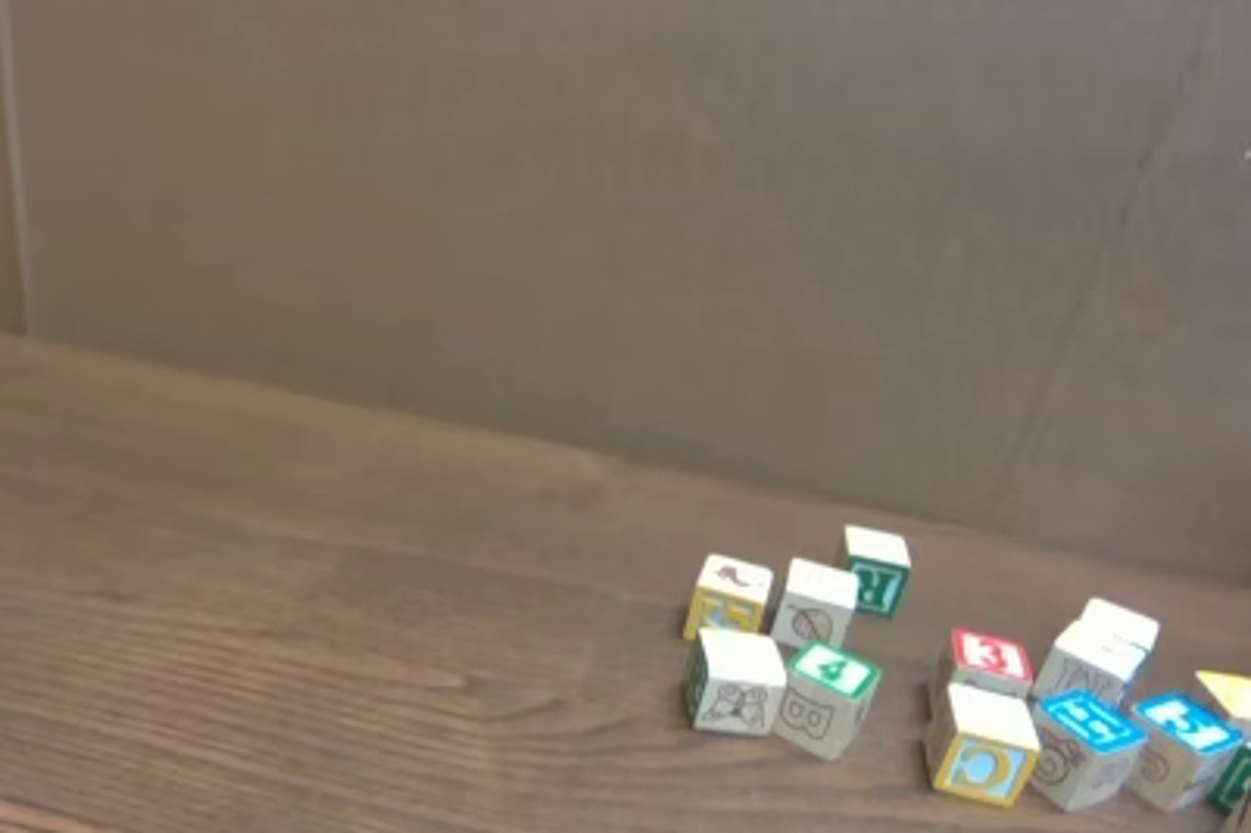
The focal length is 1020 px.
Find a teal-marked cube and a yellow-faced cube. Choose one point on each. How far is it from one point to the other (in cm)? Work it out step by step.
Teal-marked cube: at (875, 550), depth ≈ 48.8 cm
Yellow-faced cube: at (981, 744), depth ≈ 37.2 cm
Gap in the image plane ≈ 7.2 cm
Depth gap = 48.8 - 37.2 = 11.6 cm
Distance = sqrt(gap in the image plane^2 + depth gap^2) = sqrt(7.2^2 + 11.6^2) = 13.7 cm
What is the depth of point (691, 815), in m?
0.357
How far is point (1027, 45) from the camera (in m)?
0.494
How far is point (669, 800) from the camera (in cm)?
36.3
